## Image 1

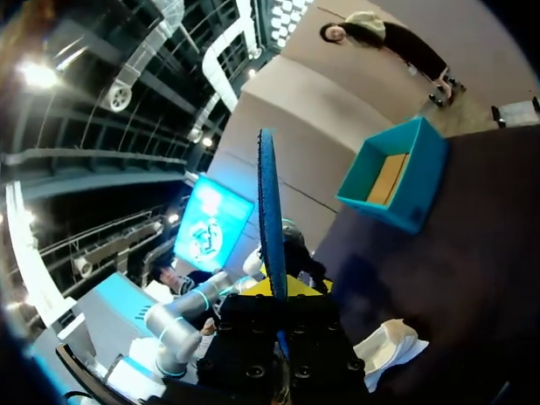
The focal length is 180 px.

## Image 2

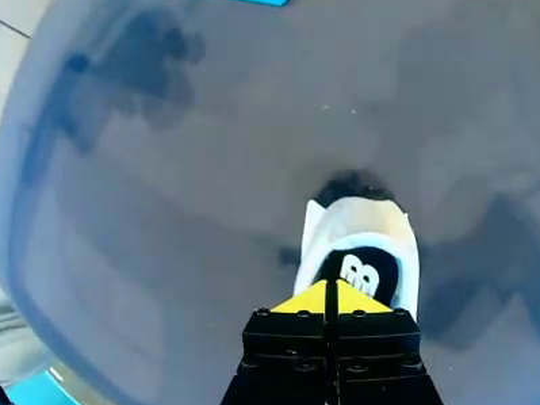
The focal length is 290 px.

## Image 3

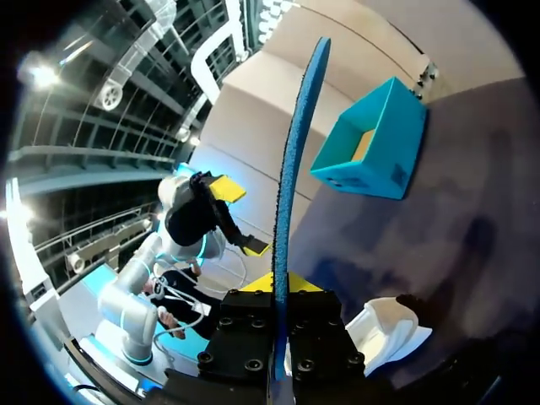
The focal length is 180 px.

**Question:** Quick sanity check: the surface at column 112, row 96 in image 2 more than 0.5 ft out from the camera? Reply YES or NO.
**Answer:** YES

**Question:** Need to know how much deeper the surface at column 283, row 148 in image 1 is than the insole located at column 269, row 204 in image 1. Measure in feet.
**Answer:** 5.6

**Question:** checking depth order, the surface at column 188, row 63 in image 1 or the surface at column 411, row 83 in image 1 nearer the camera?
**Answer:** surface at column 411, row 83 in image 1

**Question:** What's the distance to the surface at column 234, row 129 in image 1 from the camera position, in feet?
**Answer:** 5.9

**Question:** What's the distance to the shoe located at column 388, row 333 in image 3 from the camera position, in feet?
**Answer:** 0.4

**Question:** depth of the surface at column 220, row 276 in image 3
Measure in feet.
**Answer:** 6.6

